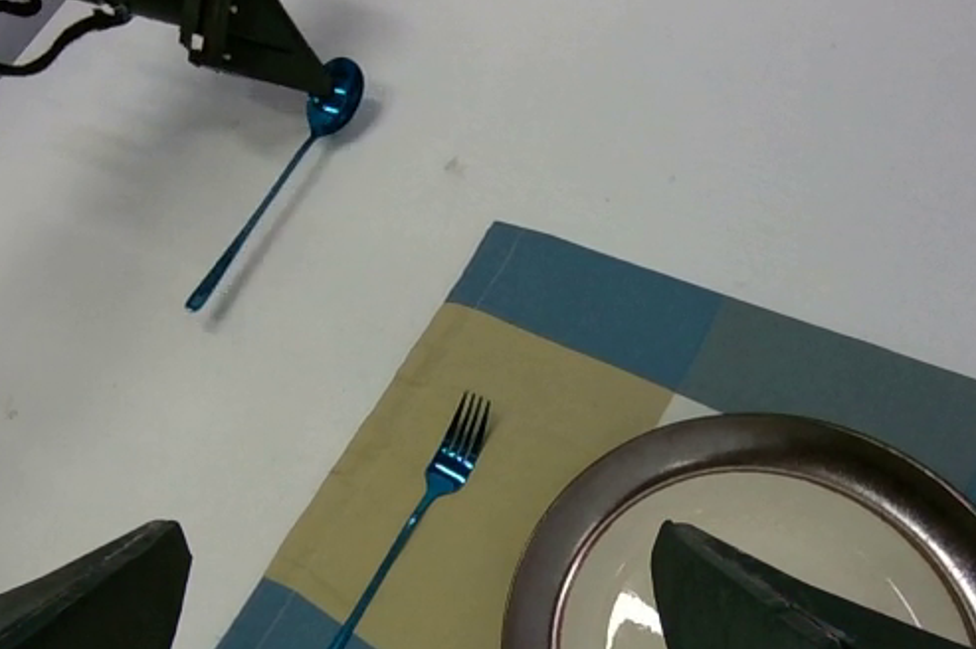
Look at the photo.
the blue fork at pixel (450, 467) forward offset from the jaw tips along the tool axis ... 18.4 cm
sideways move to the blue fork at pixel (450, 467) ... 1.8 cm to the right
